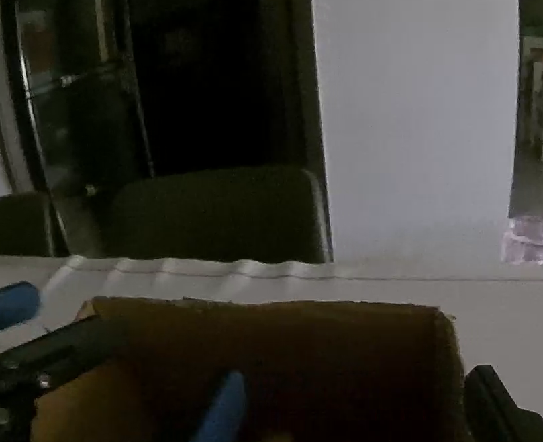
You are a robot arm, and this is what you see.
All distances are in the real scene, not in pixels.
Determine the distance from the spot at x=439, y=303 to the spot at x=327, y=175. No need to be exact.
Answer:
90 centimetres.
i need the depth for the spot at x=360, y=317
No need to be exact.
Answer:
21 centimetres.
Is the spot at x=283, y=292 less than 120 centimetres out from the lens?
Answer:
Yes.
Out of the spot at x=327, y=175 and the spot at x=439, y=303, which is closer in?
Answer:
The spot at x=439, y=303.
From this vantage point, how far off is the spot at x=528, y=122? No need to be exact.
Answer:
292 centimetres.
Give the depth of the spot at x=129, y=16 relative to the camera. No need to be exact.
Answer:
139 centimetres.
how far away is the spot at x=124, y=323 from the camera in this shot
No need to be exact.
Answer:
26 centimetres.
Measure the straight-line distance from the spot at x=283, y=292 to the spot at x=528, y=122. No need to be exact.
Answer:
334 centimetres.
